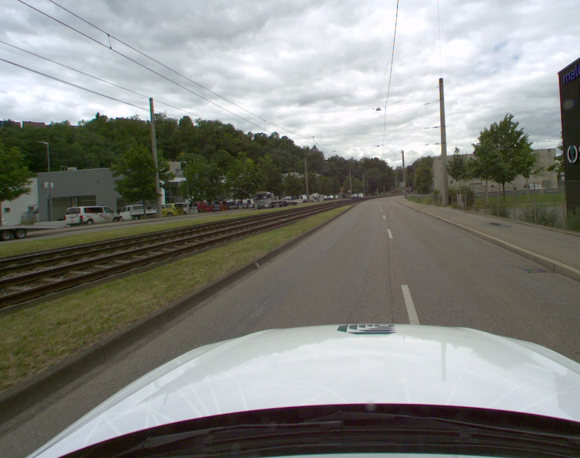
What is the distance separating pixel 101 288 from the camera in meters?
6.83

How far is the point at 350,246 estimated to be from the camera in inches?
394

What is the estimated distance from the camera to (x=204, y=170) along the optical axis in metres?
50.5

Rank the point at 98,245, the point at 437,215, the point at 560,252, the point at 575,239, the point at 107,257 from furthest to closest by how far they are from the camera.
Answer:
the point at 437,215 > the point at 98,245 > the point at 107,257 > the point at 575,239 > the point at 560,252

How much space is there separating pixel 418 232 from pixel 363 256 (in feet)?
16.6

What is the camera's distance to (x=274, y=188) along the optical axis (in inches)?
2762

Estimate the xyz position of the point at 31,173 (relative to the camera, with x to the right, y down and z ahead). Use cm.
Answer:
(-1804, -414, 2926)

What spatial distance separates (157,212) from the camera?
41063 millimetres

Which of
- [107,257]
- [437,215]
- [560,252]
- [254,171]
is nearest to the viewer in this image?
[560,252]

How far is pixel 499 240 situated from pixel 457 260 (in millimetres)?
2940

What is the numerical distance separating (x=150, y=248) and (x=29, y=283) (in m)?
3.90

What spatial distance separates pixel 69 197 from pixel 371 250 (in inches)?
2286

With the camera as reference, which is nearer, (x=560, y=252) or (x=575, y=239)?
(x=560, y=252)

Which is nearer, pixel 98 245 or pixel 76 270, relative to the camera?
pixel 76 270

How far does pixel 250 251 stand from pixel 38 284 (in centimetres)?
424

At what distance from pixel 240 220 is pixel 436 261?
66.6ft

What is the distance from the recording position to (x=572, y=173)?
48.1ft

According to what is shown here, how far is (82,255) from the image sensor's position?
12011 millimetres

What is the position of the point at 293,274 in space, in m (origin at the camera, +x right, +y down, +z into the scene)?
(0.14, 0.86, 6.97)

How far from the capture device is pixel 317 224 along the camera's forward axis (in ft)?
54.2

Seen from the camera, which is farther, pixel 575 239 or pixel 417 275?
pixel 575 239

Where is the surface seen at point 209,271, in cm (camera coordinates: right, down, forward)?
(-143, 77, 727)

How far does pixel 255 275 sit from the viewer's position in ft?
23.4
